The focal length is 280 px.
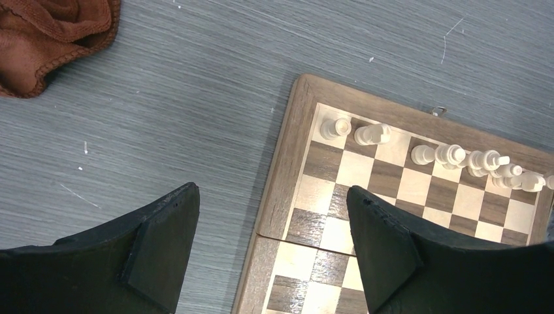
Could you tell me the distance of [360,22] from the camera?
0.276 meters

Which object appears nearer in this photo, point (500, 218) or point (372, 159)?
point (372, 159)

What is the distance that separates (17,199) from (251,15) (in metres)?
0.250

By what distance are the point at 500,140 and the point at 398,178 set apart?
11.8 centimetres

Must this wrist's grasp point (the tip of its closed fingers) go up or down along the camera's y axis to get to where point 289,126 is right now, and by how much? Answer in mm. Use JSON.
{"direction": "up", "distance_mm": 45}

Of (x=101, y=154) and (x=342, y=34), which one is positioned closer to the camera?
(x=101, y=154)

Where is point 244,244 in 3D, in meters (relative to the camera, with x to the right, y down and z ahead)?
(-0.030, 0.079, 0.258)

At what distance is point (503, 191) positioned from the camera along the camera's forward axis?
0.278m

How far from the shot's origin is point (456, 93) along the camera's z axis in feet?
0.972

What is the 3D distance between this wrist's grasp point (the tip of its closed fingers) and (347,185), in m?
0.117

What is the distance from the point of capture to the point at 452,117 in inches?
11.64

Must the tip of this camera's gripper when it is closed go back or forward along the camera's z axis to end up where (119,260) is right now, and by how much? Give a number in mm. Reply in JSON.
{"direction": "back", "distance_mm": 75}

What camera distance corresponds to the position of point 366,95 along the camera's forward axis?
0.825 ft

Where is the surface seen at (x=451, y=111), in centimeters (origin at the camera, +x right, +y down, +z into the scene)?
(18.4, -5.0, 29.5)

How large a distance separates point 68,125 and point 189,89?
103mm

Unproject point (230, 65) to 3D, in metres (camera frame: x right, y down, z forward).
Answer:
(-0.042, -0.084, 0.254)

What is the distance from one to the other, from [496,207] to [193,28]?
335 mm

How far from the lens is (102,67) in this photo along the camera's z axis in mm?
236

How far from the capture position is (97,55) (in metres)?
0.235

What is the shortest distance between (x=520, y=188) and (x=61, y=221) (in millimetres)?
403

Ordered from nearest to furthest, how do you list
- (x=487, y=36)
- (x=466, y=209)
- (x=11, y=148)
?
(x=11, y=148), (x=466, y=209), (x=487, y=36)

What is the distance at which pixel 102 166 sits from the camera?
0.775 ft

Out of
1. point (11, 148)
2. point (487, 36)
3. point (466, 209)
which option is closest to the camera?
point (11, 148)

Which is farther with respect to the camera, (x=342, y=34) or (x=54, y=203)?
(x=342, y=34)

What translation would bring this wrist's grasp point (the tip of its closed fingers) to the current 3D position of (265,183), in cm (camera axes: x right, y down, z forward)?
(-0.8, 0.5, 11.1)

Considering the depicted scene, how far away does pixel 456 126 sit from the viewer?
0.879 feet

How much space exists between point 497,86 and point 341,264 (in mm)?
259
